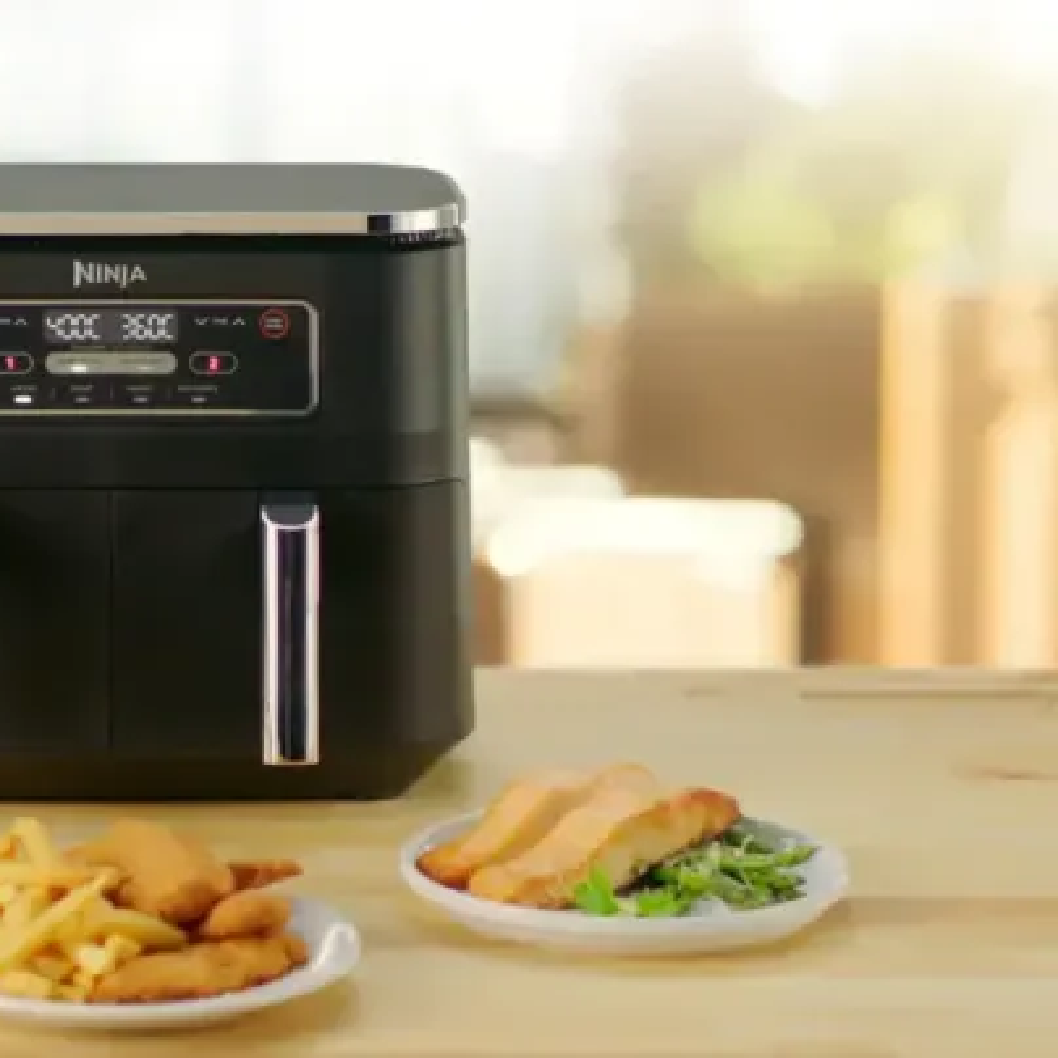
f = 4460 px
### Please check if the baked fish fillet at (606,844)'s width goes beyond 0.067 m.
No.

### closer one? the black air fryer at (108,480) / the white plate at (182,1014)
white plate

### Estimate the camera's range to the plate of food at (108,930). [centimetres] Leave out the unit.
202.9

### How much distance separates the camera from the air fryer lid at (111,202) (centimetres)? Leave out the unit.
244.6

